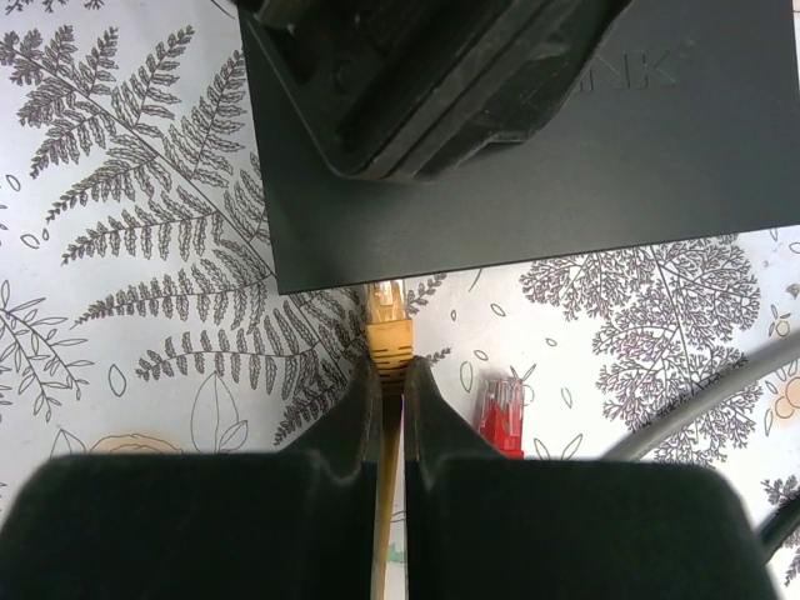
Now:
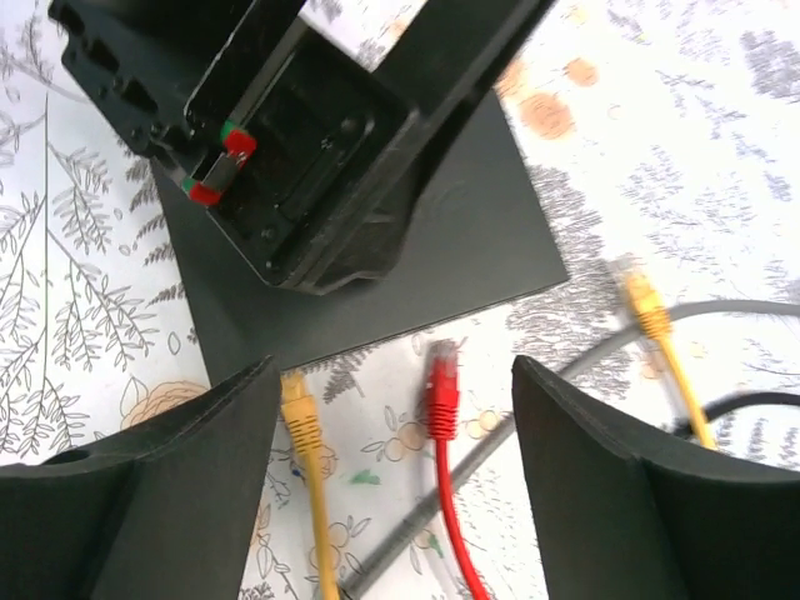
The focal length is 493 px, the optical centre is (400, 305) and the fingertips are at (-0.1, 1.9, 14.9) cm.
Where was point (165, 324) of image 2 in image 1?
[103, 352]
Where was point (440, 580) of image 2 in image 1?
out of view
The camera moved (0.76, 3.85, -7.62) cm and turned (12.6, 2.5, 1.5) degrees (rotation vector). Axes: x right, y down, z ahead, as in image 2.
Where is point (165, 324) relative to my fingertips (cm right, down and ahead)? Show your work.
In image 1: (103, 352)
Lens distortion: small
With the camera's turn undone = (103, 352) rotated by (-12.6, -2.5, -1.5) degrees = (60, 478)
Shift in y = 478 - 324 = 154 px
Pixels from centre = 478 - 305 = 173 px
Depth = (focal length * move down - pixels from centre * move ahead) / shift = (493 * 3.85 - 173 * (-7.62)) / 154 = (1898.05 - (-1318.26)) / 154 = 3216.31 / 154 = 20.9 cm
Right of the camera = (x - centre x) * depth / focal length = (165 - 400) * 20.9 / 493 = -10.0 cm
Down from the camera = (y - centre y) * depth / focal length = (324 - 305) * 20.9 / 493 = 0.8 cm
Offset = (right, down, depth) - fingertips = (-10.0, 0.8, 20.9) - (-0.1, 1.9, 14.9) = (-9.9, -1.1, 6.0) cm
Is that point where the fingertips would close? no
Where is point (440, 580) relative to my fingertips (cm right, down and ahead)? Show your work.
In image 1: out of view, so can't triangulate
Estimated depth ≈ 20.8 cm
Right of the camera = (x - centre x) * depth / focal length = (440 - 400) * 20.8 / 493 = 1.7 cm
Down from the camera = (y - centre y) * depth / focal length = (580 - 305) * 20.8 / 493 = 11.6 cm
Offset = (right, down, depth) - fingertips = (1.7, 11.6, 20.8) - (-0.1, 1.9, 14.9) = (1.8, 9.7, 5.9) cm
Is that point where the fingertips would close? no
